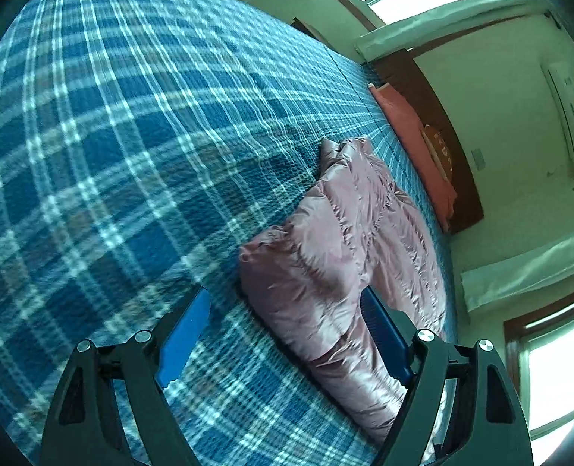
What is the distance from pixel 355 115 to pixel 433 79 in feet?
4.62

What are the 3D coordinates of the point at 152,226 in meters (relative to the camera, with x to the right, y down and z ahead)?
(-0.069, -0.003, 0.103)

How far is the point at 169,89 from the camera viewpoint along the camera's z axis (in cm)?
12.8

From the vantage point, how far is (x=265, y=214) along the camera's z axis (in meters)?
0.16

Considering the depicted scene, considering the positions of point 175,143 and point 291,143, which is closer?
point 175,143

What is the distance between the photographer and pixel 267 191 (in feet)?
0.57

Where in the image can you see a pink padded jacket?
(346,251)

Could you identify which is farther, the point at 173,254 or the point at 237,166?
the point at 237,166

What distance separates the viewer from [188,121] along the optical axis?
0.14 m

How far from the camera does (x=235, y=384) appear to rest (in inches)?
4.16

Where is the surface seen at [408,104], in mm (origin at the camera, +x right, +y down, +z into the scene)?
(786, -826, 1161)

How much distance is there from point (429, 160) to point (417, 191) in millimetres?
493

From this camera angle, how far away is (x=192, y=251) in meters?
0.12

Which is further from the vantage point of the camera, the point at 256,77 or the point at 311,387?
the point at 256,77

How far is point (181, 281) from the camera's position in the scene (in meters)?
0.11

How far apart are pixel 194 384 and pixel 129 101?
171 millimetres

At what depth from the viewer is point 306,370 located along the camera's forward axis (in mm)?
145

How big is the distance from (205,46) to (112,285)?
231 millimetres
